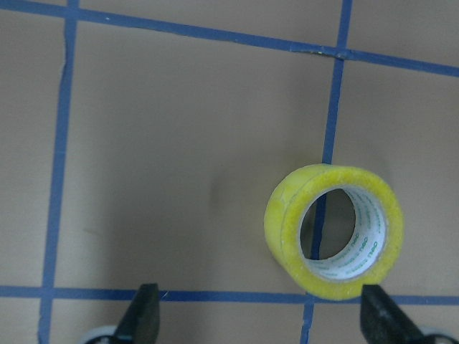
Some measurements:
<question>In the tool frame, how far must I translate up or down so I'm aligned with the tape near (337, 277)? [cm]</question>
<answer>down by 4.5</answer>
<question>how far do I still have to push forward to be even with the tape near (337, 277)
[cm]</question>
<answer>11.9</answer>
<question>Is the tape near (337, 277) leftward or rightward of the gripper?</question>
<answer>right</answer>
